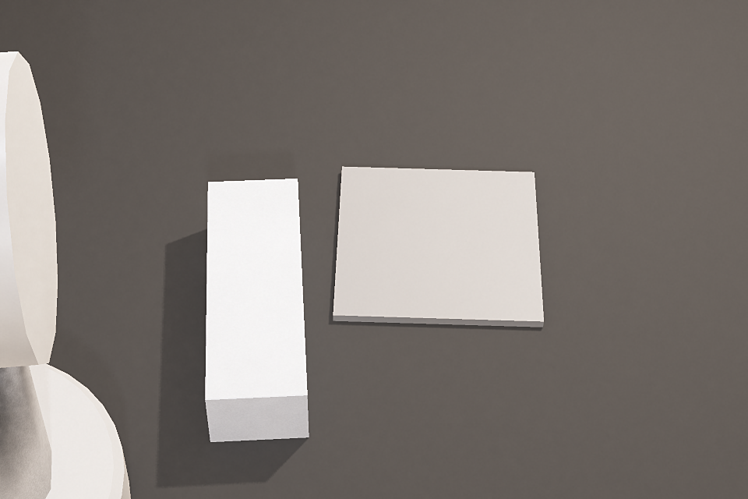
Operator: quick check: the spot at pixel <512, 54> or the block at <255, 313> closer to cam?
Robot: the block at <255, 313>
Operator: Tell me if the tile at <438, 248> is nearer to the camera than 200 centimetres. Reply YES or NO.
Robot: YES
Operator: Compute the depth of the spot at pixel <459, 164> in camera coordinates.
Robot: approximately 79.3 centimetres
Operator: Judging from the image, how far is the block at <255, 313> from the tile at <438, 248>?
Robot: approximately 11.5 centimetres
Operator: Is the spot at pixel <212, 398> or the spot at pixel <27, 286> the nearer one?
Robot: the spot at pixel <27, 286>
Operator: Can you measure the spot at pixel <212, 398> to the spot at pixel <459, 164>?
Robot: approximately 21.9 centimetres
